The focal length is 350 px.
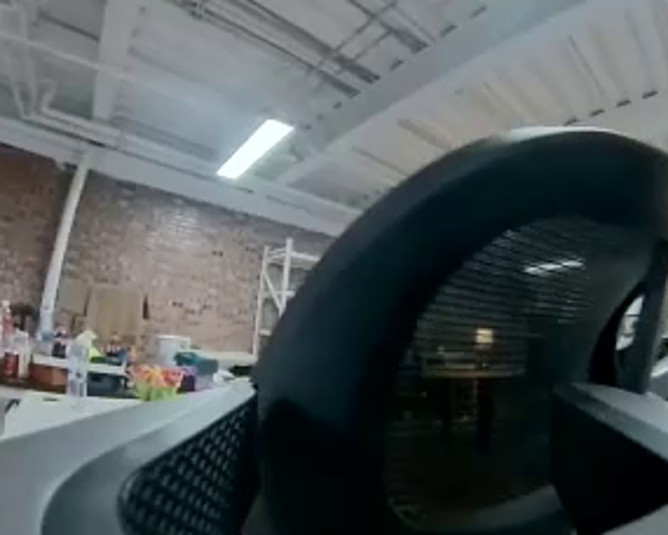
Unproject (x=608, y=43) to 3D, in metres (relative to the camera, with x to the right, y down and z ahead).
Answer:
(1.870, -1.555, 1.699)

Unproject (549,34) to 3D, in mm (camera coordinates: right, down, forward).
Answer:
(1153, -1286, 1458)

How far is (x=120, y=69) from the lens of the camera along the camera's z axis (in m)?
2.534

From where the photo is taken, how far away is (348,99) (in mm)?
2865

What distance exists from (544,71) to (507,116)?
2.170 ft

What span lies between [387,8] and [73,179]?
128.02 inches

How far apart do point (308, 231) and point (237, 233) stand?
1019 millimetres

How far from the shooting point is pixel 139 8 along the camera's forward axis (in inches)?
76.18

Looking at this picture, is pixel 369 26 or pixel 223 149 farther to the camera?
pixel 223 149

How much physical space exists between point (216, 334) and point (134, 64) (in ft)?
9.168

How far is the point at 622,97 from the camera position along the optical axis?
85.97 inches

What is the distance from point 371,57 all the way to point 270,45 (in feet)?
2.467

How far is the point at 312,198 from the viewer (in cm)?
430.6

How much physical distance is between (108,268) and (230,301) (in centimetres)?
134.4

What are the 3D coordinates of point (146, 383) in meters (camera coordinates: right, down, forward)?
(-0.588, 0.365, 1.068)

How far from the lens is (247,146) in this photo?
2.662m

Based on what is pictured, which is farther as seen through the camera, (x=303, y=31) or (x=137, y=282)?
(x=137, y=282)

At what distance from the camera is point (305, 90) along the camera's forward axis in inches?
110.79

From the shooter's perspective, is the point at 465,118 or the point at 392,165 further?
the point at 392,165

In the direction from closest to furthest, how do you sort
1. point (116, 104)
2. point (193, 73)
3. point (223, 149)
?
point (193, 73)
point (116, 104)
point (223, 149)

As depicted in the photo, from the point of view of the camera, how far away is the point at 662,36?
1.470m

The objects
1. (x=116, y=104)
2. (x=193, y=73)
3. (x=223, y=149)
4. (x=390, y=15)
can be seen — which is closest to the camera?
(x=390, y=15)

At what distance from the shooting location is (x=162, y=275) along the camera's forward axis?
3687mm
